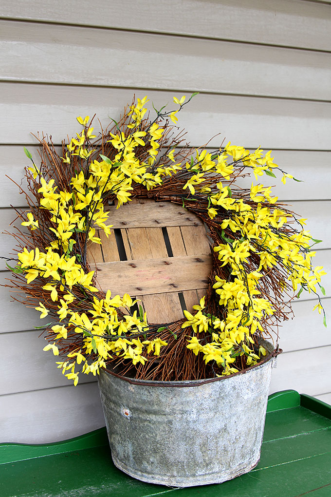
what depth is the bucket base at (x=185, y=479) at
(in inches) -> 49.9
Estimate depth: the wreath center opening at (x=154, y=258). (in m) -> 1.402
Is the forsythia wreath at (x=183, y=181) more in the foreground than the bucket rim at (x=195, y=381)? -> no
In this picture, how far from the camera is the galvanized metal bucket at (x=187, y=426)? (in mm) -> 1242
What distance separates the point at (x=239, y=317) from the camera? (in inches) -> 49.4
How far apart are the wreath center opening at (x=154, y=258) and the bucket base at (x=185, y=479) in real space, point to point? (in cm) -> 44.6
